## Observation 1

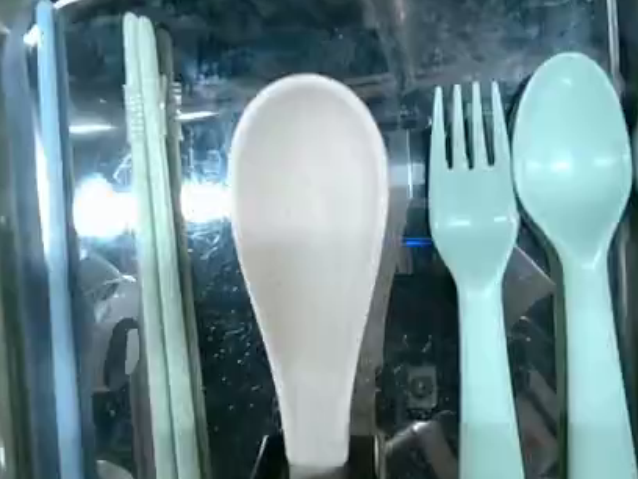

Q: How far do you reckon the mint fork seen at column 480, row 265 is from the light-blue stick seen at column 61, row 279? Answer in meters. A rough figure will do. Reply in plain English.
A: Straight-line distance, the mint fork seen at column 480, row 265 to the light-blue stick seen at column 61, row 279: 0.14 metres.
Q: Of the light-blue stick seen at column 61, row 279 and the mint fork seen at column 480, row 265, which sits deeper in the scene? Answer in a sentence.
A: Measured from the camera, the farther of the light-blue stick seen at column 61, row 279 and the mint fork seen at column 480, row 265 is the light-blue stick.
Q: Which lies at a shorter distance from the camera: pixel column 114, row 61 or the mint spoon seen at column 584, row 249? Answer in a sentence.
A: Comparing how far pixel column 114, row 61 and the mint spoon seen at column 584, row 249 are from the camera, the nearer is the mint spoon seen at column 584, row 249.
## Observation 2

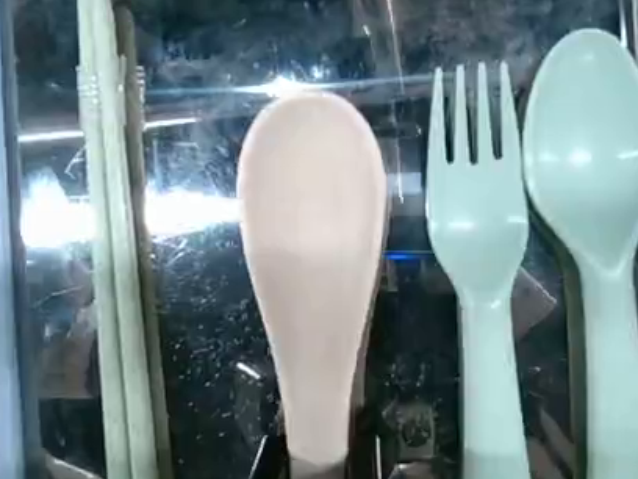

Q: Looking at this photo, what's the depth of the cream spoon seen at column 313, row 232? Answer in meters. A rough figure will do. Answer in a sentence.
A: The cream spoon seen at column 313, row 232 has a depth from the camera of 0.15 metres.
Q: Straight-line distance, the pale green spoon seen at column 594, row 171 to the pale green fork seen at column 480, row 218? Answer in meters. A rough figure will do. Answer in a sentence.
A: The real-world distance between the pale green spoon seen at column 594, row 171 and the pale green fork seen at column 480, row 218 is approximately 0.03 metres.
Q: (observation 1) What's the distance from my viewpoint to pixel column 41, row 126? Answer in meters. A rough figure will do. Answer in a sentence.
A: The camera sees pixel column 41, row 126 at a depth of 0.21 metres.
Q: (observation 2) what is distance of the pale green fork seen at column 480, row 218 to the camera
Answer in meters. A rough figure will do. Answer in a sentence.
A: From where the picture was taken, the pale green fork seen at column 480, row 218 is about 0.15 metres away.
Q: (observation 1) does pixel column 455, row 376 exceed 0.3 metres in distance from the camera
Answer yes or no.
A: no
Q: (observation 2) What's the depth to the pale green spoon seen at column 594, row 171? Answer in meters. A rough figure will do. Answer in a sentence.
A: In camera coordinates, the pale green spoon seen at column 594, row 171 has a depth of 0.14 metres.
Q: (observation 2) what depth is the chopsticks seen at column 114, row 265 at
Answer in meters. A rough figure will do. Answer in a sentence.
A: By my estimate, the chopsticks seen at column 114, row 265 are 0.17 metres from the camera.
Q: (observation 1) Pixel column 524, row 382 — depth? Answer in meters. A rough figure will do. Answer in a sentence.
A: Relative to the camera, pixel column 524, row 382 sits at a depth of 0.18 metres.
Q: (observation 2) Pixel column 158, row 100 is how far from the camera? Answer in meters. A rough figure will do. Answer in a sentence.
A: From where the picture was taken, pixel column 158, row 100 is about 0.17 metres away.
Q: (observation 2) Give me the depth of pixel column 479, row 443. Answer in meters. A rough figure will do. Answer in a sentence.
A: By my estimate, pixel column 479, row 443 is 0.15 metres from the camera.
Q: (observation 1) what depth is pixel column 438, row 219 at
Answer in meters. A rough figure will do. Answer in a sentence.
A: The z-distance from the camera to pixel column 438, row 219 is 0.18 metres.
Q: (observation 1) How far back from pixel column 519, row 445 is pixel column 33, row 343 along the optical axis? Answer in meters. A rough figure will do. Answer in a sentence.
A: The depth offset of pixel column 33, row 343 relative to pixel column 519, row 445 is 0.03 metres.
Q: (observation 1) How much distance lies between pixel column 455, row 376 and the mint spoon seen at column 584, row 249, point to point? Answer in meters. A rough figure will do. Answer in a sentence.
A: The vector from pixel column 455, row 376 to the mint spoon seen at column 584, row 249 has a length of 0.05 metres.
